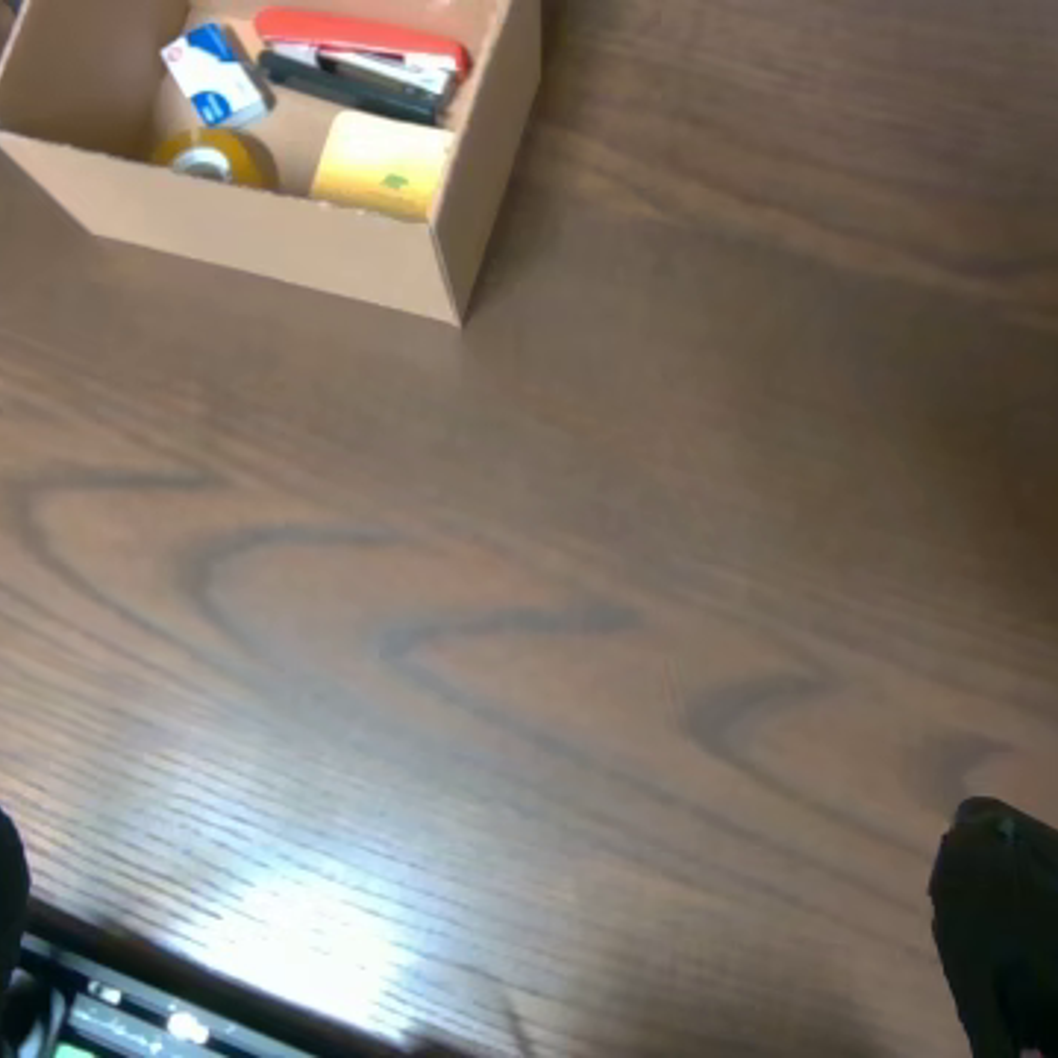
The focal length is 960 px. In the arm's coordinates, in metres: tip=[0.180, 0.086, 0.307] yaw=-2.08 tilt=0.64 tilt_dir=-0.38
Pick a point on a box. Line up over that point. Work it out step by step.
Box: pixel (83, 104)
Going straight down, the gripper lands at: (540, 756)
Error right in the image: about -0.199 m
Error up in the image: about 0.284 m
Image right, in the arm's axes = (cos(yaw), sin(yaw)) = (cos(-2.08), sin(-2.08)) = (-0.487, -0.873)
Image up, in the arm's axes = (-sin(yaw), cos(yaw)) = (0.873, -0.487)
Move = error right * image right + error up * image up = -0.199 * (-0.487, -0.873) + 0.284 * (0.873, -0.487) = (0.345, 0.035) m
Goal = tip + move = (0.180, 0.086) + (0.345, 0.035) = (0.525, 0.121) m
Length of the move = sqrt(0.345^2 + 0.035^2) = 0.347 m
Already lined up (within 0.02 m)? 0.347 >= 0.02, so no
